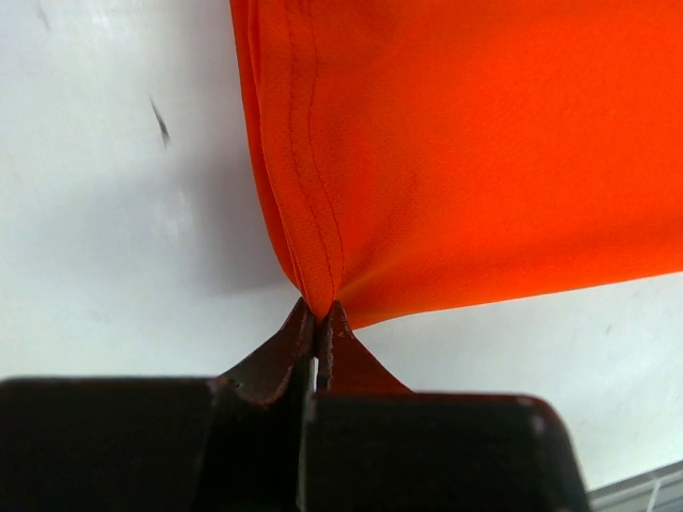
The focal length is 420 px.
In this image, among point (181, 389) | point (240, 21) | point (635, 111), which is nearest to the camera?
point (181, 389)

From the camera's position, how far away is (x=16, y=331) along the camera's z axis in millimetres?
156

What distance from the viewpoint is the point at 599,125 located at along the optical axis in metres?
0.165

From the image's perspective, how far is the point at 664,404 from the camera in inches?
11.22

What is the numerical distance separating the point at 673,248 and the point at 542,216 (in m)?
0.079

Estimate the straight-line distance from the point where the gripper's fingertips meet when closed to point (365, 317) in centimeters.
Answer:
3.7

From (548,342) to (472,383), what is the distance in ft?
0.154

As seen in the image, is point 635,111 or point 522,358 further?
point 522,358

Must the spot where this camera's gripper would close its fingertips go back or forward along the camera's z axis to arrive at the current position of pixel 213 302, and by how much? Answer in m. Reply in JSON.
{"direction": "forward", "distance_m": 0.020}

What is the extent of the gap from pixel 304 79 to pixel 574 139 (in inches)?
4.37

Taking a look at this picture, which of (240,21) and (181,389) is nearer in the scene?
(181,389)

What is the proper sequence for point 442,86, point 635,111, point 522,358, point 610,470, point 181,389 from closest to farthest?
1. point 181,389
2. point 442,86
3. point 635,111
4. point 522,358
5. point 610,470

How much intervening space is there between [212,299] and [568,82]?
0.525 feet

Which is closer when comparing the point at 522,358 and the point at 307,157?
the point at 307,157

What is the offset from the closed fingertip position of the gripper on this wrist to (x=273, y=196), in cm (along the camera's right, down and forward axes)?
(-1.8, -4.0, 0.1)

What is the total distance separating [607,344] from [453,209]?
0.148 meters

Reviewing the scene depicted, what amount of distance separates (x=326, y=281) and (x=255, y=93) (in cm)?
6.8

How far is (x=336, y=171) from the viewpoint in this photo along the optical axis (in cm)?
15.1

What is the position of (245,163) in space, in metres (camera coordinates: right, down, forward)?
(-0.033, -0.033, 0.147)

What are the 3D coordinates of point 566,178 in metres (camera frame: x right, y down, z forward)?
(0.095, -0.034, 0.173)

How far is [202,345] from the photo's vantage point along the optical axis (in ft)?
0.581

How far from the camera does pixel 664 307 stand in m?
0.236

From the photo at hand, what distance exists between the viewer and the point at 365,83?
0.461 feet

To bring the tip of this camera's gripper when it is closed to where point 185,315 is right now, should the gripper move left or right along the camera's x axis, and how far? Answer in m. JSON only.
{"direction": "left", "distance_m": 0.057}

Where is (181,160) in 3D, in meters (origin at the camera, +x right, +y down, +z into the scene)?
(-0.054, -0.033, 0.141)

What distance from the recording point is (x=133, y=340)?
0.554 feet

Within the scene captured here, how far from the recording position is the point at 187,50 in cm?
12.7
